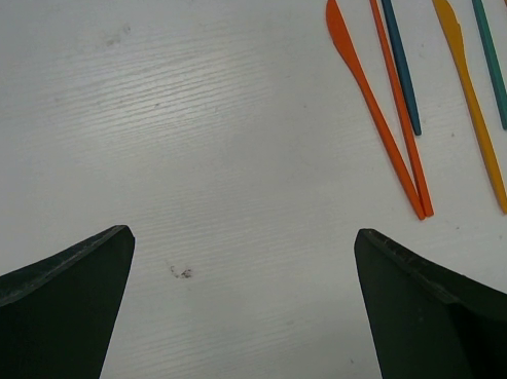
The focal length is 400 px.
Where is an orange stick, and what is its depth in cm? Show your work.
Position in the image: (336, 25)
Endpoints: (327, 3), (416, 213)
Size in the image = sqrt((416 - 327)**2 + (213 - 3)**2) = 228 px
Physical size ~ 17.5 cm
Distance = focal length * physical size / size in the image = 400 * 17.5 / 228 = 30.7 cm
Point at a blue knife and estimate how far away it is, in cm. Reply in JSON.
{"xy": [407, 81], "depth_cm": 30.8}
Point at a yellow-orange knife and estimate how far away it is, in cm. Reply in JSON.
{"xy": [450, 25], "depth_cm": 31.1}
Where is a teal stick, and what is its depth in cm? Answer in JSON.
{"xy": [482, 24], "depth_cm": 31.0}
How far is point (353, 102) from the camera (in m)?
0.307
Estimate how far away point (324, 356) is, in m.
0.302
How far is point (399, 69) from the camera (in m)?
0.308
